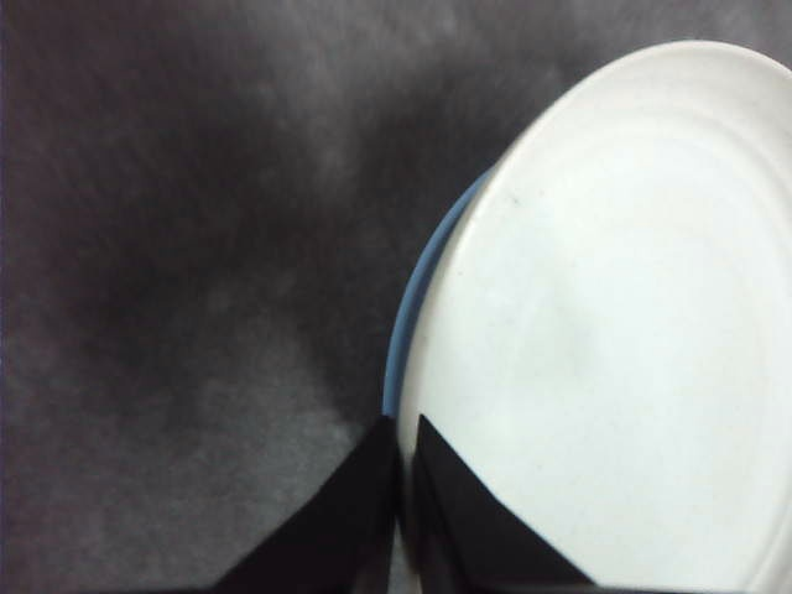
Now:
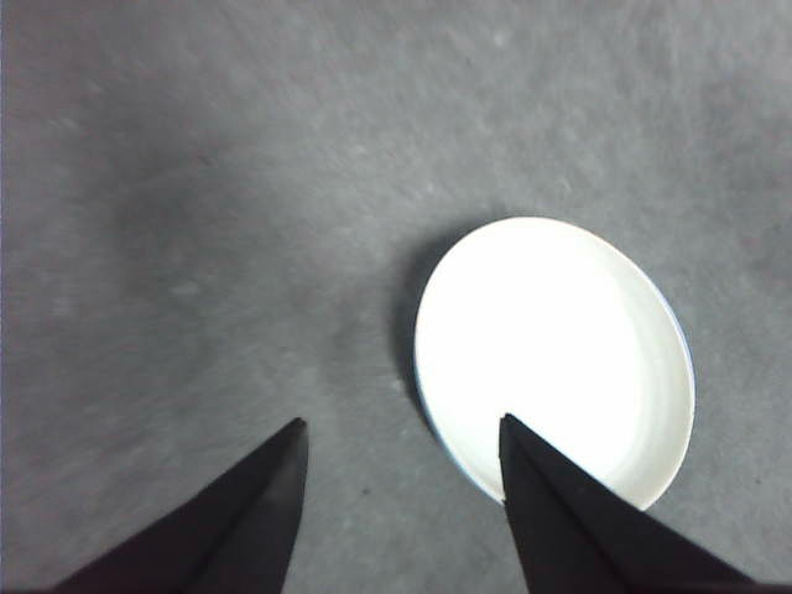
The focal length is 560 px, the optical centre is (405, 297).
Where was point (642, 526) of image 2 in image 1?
on the gripper
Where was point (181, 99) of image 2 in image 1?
out of view
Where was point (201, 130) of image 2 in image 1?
out of view
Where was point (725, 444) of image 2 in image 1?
out of view
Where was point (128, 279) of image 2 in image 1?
out of view
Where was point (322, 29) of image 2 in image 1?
out of view
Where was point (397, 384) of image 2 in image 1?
[343, 428]
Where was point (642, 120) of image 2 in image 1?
out of view
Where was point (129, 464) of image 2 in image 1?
out of view
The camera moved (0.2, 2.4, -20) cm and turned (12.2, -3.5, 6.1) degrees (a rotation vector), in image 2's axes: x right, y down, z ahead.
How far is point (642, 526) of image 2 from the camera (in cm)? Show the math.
In image 1: it moves with the camera, so can't triangulate
Depth ≈ 7.8 cm
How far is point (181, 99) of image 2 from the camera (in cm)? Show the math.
In image 1: out of view, so can't triangulate
Depth ≈ 39.9 cm
